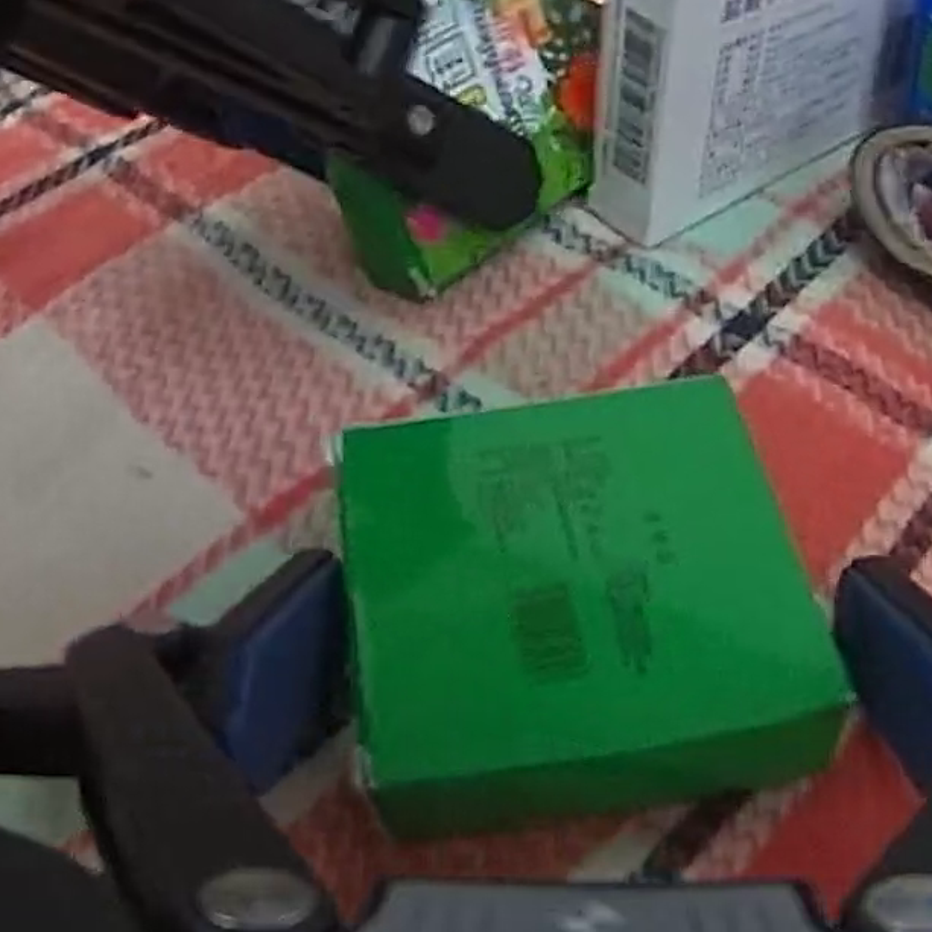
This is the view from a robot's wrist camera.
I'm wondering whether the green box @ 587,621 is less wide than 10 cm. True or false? True.
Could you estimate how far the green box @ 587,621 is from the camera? 12.1 cm.
